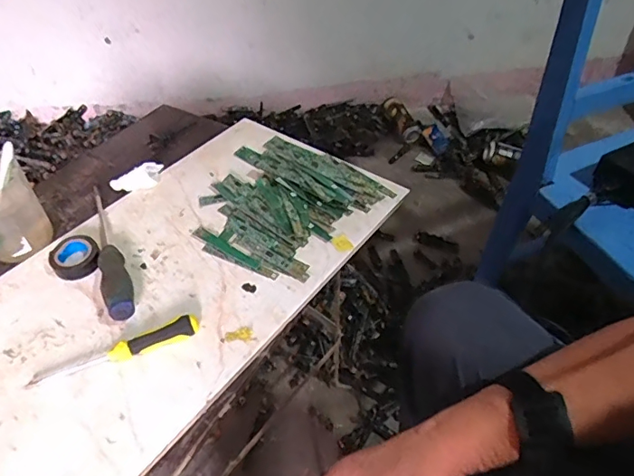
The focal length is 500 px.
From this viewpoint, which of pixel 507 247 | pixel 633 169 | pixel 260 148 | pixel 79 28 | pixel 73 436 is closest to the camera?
pixel 73 436

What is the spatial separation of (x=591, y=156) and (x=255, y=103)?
0.94 metres

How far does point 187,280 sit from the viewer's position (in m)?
0.56

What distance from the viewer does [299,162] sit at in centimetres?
66.6

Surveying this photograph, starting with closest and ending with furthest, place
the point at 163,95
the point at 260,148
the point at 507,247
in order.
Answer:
the point at 260,148 → the point at 507,247 → the point at 163,95

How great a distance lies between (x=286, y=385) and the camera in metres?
0.94

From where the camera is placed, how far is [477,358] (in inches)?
16.64

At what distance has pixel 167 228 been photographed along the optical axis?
61.2 centimetres

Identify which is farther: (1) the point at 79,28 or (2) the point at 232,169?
(1) the point at 79,28

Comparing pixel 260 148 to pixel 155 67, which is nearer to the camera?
pixel 260 148

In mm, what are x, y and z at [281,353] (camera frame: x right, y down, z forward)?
(-68, 223, 981)

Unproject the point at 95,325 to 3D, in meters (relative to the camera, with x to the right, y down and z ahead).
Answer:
(-0.225, 0.088, 0.515)

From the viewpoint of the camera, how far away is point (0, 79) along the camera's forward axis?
128.5cm

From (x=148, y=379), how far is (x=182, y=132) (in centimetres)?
41.7

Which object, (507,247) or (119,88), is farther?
(119,88)

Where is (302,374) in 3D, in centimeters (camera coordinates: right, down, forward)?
(-2.7, 25.4, 94.7)

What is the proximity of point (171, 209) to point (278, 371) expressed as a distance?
0.45 metres

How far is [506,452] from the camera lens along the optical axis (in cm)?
35.6

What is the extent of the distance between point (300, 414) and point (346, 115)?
0.80 metres

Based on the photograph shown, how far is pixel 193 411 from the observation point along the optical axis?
1.496 feet

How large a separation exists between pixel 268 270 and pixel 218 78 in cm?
95.1

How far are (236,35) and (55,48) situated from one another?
44.8cm

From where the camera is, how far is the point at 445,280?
1043mm
